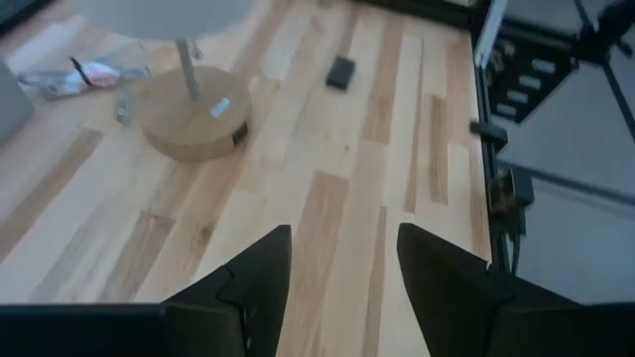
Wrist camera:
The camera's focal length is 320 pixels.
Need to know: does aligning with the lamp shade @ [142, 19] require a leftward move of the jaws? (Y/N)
Y
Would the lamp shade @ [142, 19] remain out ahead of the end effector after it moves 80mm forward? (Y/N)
Y
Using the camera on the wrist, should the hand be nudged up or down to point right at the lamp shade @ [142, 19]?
Up, in the camera frame.
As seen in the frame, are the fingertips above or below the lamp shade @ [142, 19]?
In the frame, the fingertips are below the lamp shade @ [142, 19].
